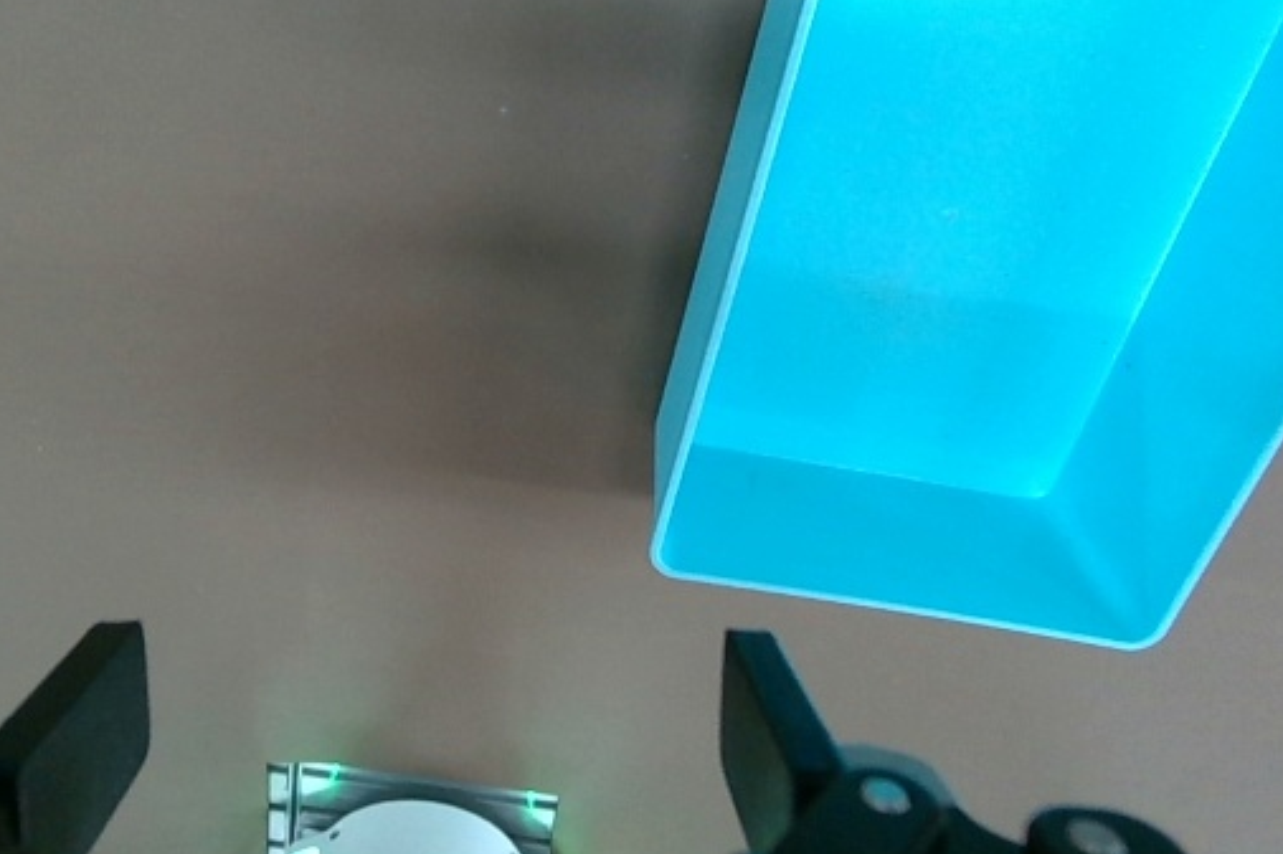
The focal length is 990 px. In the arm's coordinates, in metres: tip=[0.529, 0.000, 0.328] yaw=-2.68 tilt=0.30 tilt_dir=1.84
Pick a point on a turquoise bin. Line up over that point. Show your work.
Turquoise bin: at (995, 358)
Where the gripper would land: (517, 147)
Offset right in the picture ≈ 0.243 m
Offset up in the picture ≈ -0.109 m
Picture right, in the arm's axes = (cos(yaw), sin(yaw)) = (cos(-2.68), sin(-2.68)) = (-0.895, -0.445)
Picture up, in the arm's axes = (-sin(yaw), cos(yaw)) = (0.445, -0.895)
Move = offset right × picture right + offset up × picture up = 0.243 × (-0.895, -0.445) + (-0.109) × (0.445, -0.895) = (-0.266, -0.011) m
New position = tip + move = (0.529, 0.000) + (-0.266, -0.011) = (0.263, -0.011) m
Length of the move = √((-0.266)² + (-0.011)²) = 0.266 m
Lined up already (within 0.02 m)? 0.266 ≥ 0.02, so no
